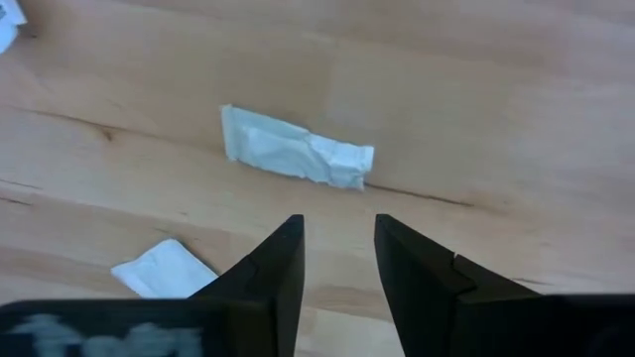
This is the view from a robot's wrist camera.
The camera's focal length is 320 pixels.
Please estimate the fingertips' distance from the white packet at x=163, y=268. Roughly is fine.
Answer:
5 inches
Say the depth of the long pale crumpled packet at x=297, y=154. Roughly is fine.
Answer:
5 inches
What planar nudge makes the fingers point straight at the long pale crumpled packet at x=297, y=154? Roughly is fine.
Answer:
Left 1 inch, up 1 inch
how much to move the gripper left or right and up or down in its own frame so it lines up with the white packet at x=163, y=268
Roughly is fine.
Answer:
Left 4 inches, down 2 inches
